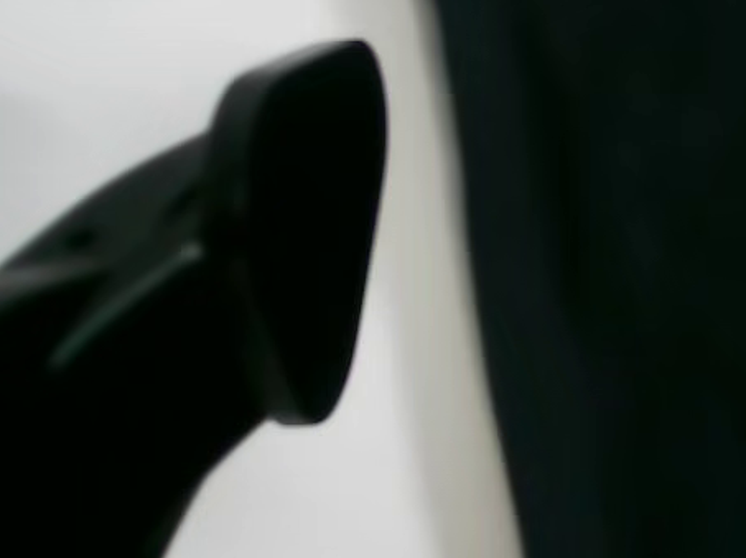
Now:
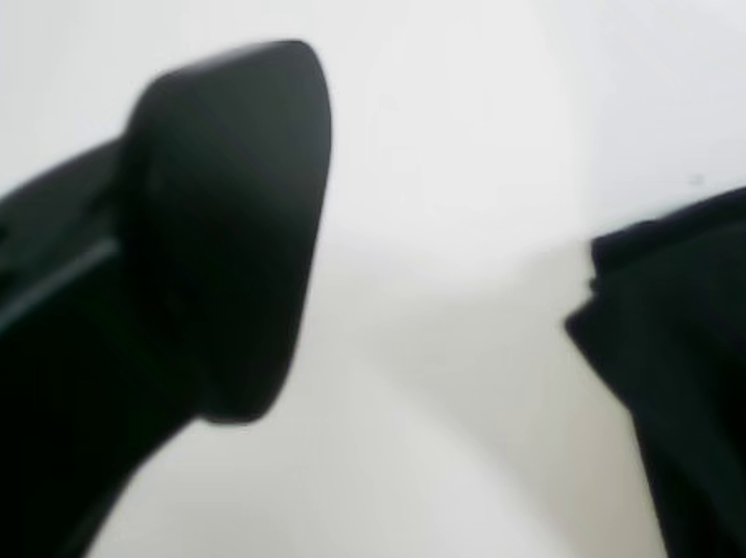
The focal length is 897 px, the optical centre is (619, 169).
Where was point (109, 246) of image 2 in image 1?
on the gripper
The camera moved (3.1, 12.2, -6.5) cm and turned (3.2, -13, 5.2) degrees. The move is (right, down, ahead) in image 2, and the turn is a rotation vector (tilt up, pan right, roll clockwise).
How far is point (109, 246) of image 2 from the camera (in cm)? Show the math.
Match in image 1: it moves with the camera, so can't triangulate
Depth ≈ 7.3 cm
